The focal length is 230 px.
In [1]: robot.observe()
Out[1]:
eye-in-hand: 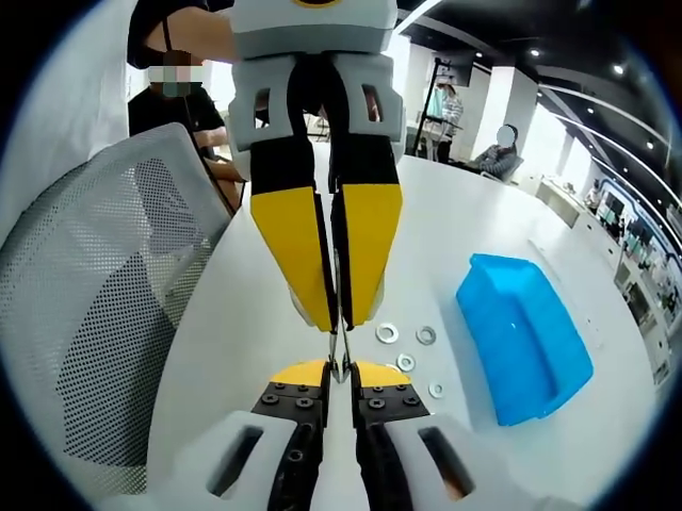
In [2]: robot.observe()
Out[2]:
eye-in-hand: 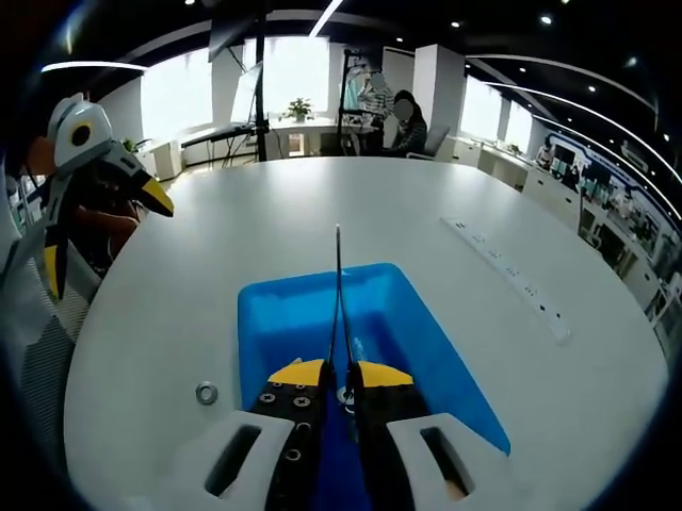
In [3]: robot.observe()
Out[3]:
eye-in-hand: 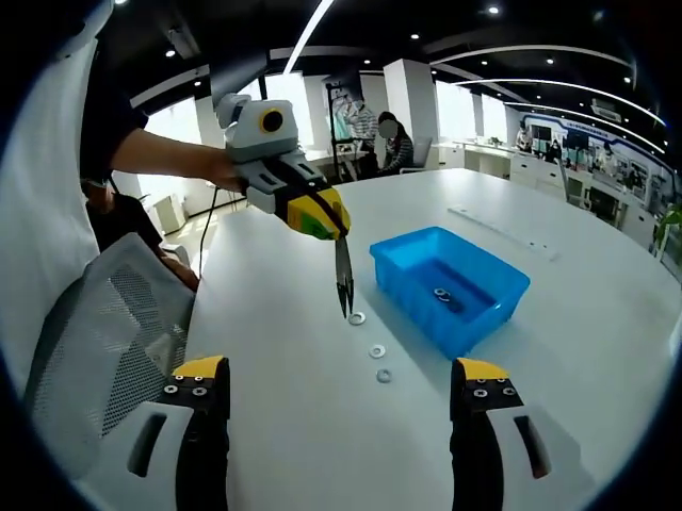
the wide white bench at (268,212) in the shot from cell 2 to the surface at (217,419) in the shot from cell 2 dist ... 306 millimetres
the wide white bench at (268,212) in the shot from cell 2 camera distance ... 348 millimetres
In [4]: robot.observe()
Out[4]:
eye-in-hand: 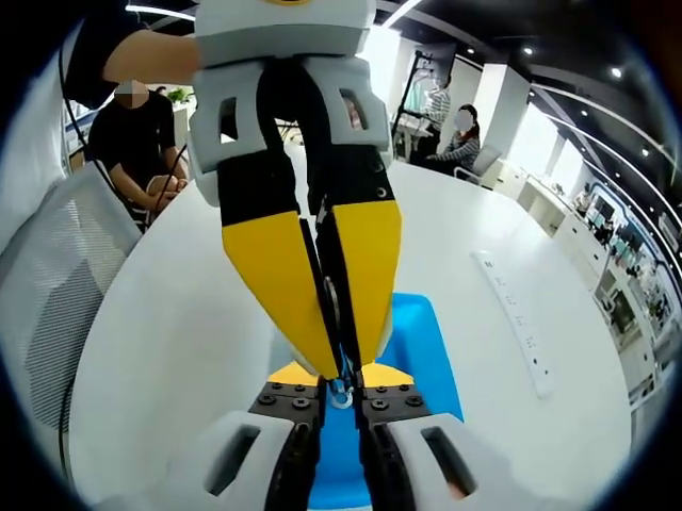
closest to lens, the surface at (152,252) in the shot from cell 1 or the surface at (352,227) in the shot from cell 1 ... the surface at (352,227) in the shot from cell 1
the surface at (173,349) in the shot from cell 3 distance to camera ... 218 millimetres
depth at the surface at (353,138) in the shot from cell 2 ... 2065 millimetres
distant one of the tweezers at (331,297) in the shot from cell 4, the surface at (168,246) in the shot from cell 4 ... the surface at (168,246) in the shot from cell 4
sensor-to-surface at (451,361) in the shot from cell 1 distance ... 162 millimetres
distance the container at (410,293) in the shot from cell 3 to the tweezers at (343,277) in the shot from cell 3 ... 77 millimetres
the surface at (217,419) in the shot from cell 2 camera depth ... 111 millimetres
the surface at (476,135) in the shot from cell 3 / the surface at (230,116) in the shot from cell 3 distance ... 6113 millimetres
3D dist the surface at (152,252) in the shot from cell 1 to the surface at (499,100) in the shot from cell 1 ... 4720 millimetres
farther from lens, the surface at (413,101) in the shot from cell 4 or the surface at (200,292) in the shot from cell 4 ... the surface at (413,101) in the shot from cell 4
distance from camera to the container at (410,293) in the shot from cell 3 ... 220 millimetres
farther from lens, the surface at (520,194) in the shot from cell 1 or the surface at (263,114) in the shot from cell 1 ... the surface at (520,194) in the shot from cell 1
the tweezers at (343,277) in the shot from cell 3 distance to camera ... 189 millimetres
